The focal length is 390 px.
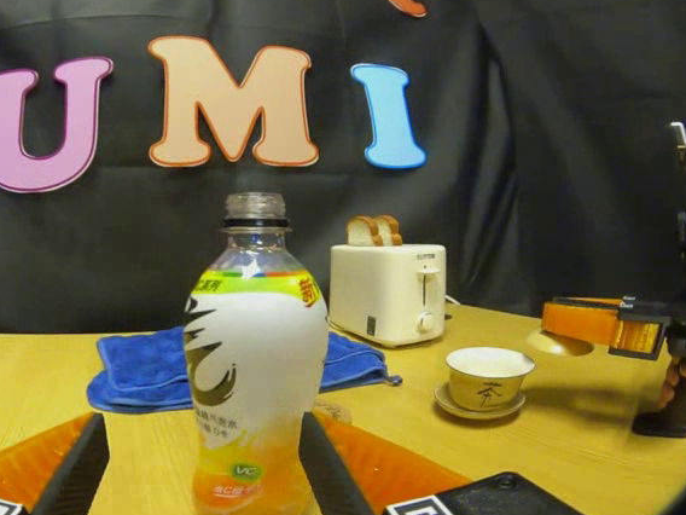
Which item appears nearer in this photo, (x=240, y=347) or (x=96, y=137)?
(x=240, y=347)

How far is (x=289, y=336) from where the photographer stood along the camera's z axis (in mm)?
131

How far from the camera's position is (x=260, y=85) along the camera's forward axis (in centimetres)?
76.3

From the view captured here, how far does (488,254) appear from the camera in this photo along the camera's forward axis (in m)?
1.14

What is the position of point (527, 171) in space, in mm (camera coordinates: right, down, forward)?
(682, -327, 1251)

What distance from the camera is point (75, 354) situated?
42.7 centimetres

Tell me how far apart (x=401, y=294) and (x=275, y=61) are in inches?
25.44

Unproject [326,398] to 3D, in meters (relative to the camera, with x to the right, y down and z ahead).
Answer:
(-0.009, 0.163, 0.376)

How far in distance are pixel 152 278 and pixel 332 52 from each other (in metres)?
0.77

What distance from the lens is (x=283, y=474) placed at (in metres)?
0.14

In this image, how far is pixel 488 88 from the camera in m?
1.21

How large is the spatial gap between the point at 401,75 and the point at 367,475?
1.10 metres

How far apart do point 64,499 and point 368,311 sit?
568 mm

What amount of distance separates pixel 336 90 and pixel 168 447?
906 millimetres

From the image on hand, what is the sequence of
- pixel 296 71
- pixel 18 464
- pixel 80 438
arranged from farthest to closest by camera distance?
pixel 296 71
pixel 80 438
pixel 18 464

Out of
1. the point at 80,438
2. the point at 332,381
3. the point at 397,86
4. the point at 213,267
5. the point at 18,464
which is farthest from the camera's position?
the point at 397,86

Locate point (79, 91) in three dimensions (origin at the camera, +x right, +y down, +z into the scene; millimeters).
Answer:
(-509, -398, 585)

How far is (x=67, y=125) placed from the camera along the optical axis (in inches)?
23.03

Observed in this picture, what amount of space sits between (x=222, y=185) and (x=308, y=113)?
288mm

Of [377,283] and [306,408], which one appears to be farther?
[377,283]

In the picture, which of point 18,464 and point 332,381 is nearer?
point 18,464

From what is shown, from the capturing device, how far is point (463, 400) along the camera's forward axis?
315mm

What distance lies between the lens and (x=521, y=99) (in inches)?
48.12
